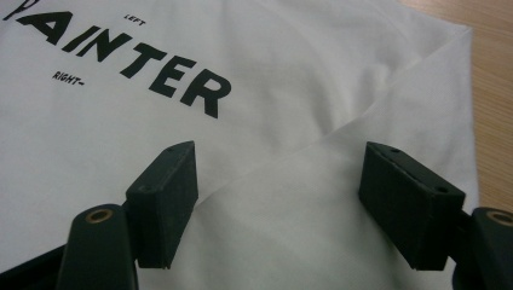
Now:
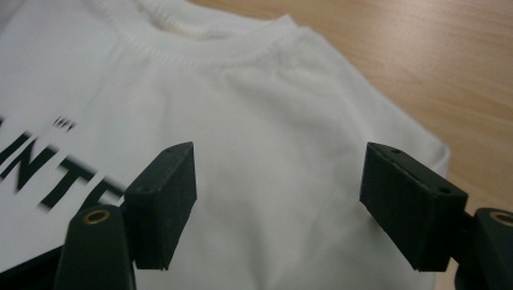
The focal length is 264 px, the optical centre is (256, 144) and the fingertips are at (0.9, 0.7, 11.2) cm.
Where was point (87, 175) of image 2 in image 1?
[158, 57]
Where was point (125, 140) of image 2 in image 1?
[190, 33]
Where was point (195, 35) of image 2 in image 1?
out of view
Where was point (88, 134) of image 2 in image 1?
[158, 28]
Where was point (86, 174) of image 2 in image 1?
[157, 56]
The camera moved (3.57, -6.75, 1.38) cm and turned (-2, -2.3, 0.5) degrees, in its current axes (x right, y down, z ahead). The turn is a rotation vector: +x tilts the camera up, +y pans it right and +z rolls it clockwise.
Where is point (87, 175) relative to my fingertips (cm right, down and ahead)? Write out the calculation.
Same point in image 1: (158, 57)
Lens distortion: small
With the camera's turn undone = (158, 57) rotated by (2, 2.3, -0.5) degrees = (168, 49)
Disparity in y = 49 − 175 = -126 px
Pixels from centre = 49 − 144 = -95 px
Depth = (focal length × move down − pixels from centre × move ahead) / disparity = (264 × (-6.75) − (-95) × 1.38) / (-126) = (-1782 − (-131.1)) / (-126) = -1650.9 / (-126) = 13.1 cm
Right of the camera = (x − centre x) × depth / focal length = (87 − 256) × 13.1 / 264 = -8.4 cm
Down from the camera = (y − centre y) × depth / focal length = (175 − 144) × 13.1 / 264 = 1.5 cm
From the fingertips = (right, down, depth) − fingertips = (-8.4, 1.5, 13.1) − (0.9, 0.7, 11.2) = (-9.3, 0.8, 1.9) cm
Would closing now pinch that exact spot? no
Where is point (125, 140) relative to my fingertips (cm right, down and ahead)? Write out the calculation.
Same point in image 1: (190, 33)
Lens distortion: small
With the camera's turn undone = (190, 33) rotated by (2, 2.3, -0.5) degrees = (199, 24)
Disparity in y = 24 − 140 = -116 px
Pixels from centre = 24 − 144 = -120 px
Depth = (focal length × move down − pixels from centre × move ahead) / disparity = (264 × (-6.75) − (-120) × 1.38) / (-116) = (-1782 − (-165.6)) / (-116) = -1616.4 / (-116) = 13.9 cm
Right of the camera = (x − centre x) × depth / focal length = (125 − 256) × 13.9 / 264 = -6.9 cm
Down from the camera = (y − centre y) × depth / focal length = (140 − 144) × 13.9 / 264 = -0.2 cm
From the fingertips = (right, down, depth) − fingertips = (-6.9, -0.2, 13.9) − (0.9, 0.7, 11.2) = (-7.8, -0.9, 2.7) cm
Would closing now pinch that exact spot? no
